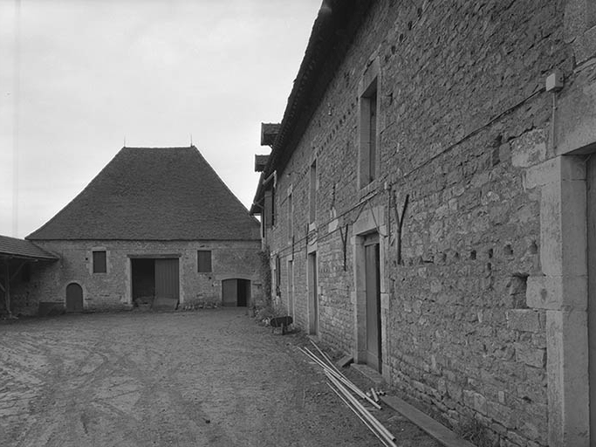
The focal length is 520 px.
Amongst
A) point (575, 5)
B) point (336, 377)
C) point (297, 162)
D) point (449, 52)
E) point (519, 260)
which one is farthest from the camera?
point (297, 162)

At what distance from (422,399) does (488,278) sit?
1790 mm

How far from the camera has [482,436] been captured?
3.96 metres

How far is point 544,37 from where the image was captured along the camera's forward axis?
10.9ft

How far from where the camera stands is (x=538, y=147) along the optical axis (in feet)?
11.1

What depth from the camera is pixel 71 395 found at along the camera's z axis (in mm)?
6514

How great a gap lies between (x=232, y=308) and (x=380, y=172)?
63.5ft

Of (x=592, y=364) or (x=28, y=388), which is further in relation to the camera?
(x=28, y=388)

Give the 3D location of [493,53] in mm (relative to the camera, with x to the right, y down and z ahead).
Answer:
(1480, -1285, 3909)

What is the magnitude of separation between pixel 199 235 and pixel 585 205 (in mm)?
23571

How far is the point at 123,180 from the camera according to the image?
28.2 meters

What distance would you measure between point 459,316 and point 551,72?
213cm

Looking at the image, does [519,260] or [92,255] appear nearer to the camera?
[519,260]

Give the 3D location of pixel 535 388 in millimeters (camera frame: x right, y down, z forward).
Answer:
(1537, 1071, 3344)

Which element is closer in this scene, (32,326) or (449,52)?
(449,52)

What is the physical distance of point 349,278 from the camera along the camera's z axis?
8148mm

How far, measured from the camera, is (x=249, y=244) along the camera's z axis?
2614cm

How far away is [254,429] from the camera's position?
506cm

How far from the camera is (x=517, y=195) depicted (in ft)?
11.9

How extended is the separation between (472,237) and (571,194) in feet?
3.80

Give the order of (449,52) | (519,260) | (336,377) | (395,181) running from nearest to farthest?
(519,260)
(449,52)
(395,181)
(336,377)

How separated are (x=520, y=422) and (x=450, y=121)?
2544mm

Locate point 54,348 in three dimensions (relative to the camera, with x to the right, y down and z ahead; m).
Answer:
(-5.38, 2.77, 11.43)
